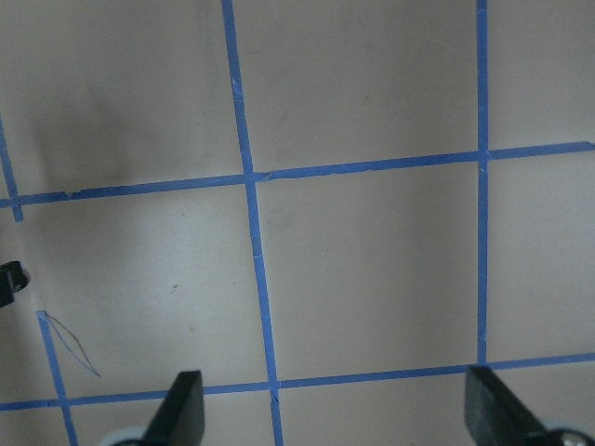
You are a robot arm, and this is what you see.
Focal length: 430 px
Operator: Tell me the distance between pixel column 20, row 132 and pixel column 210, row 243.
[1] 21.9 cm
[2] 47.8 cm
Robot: [1] 21.9 cm
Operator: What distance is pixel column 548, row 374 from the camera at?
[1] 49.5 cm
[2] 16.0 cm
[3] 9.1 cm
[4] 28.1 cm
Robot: [1] 49.5 cm
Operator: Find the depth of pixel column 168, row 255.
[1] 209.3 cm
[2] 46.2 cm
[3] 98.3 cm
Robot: [2] 46.2 cm
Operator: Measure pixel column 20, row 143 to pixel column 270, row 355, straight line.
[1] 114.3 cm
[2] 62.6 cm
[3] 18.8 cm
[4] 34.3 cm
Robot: [4] 34.3 cm
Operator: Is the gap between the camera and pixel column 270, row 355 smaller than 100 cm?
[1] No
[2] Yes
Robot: [2] Yes
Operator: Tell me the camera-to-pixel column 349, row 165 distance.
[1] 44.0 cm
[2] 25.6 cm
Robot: [1] 44.0 cm
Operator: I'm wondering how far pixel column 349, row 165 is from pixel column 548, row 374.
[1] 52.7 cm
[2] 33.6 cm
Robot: [2] 33.6 cm
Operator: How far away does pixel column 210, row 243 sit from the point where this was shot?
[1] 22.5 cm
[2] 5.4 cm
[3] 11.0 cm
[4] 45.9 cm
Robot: [4] 45.9 cm
